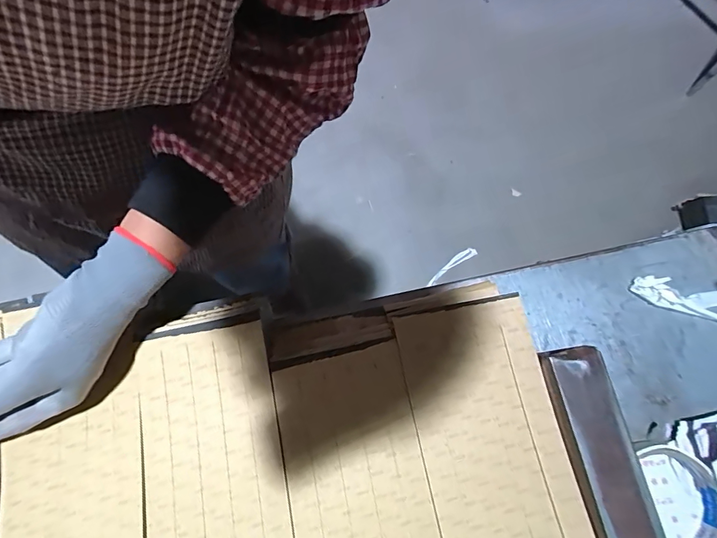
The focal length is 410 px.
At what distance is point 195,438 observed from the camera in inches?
11.84

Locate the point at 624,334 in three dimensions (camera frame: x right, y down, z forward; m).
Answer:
(0.250, 0.061, 0.393)

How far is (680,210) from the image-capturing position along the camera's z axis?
1.410 meters

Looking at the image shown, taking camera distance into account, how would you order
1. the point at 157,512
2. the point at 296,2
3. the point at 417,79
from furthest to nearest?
the point at 417,79 → the point at 157,512 → the point at 296,2

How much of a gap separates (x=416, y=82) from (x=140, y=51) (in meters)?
2.070

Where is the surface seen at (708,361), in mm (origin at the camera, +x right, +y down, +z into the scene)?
(324, 86, 390)

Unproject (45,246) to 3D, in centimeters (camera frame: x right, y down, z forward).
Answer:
(-41.5, -3.0, 52.8)

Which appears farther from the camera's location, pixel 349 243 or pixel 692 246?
pixel 349 243

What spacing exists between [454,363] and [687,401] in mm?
229

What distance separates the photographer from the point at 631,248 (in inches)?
16.45

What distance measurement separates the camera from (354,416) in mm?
311

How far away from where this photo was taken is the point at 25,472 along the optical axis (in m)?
0.288

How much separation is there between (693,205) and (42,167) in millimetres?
1683

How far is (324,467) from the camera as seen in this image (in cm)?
29.9

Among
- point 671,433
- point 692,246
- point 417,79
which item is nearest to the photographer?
point 671,433

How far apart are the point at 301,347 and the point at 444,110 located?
6.530 ft

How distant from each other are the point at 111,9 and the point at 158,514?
1.014 ft

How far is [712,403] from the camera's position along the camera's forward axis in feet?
1.211

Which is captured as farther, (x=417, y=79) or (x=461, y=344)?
(x=417, y=79)

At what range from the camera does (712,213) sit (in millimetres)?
1271

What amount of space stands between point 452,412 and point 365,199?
108.2 centimetres

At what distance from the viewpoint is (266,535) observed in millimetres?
282

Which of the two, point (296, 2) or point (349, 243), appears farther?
point (349, 243)
